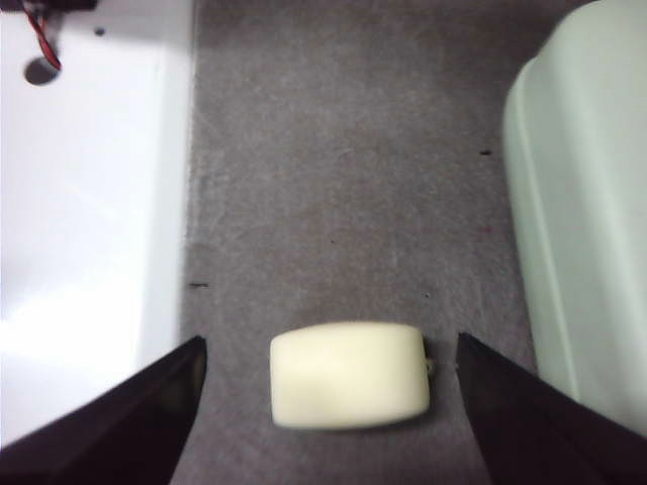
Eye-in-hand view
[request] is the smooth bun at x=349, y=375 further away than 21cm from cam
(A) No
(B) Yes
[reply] (A)
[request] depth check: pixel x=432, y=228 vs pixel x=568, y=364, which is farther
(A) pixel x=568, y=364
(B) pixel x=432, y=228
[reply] (B)
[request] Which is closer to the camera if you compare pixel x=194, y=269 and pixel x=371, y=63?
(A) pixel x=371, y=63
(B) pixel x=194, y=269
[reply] (B)
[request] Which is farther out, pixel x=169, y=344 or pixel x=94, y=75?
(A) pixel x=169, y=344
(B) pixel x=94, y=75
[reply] (B)
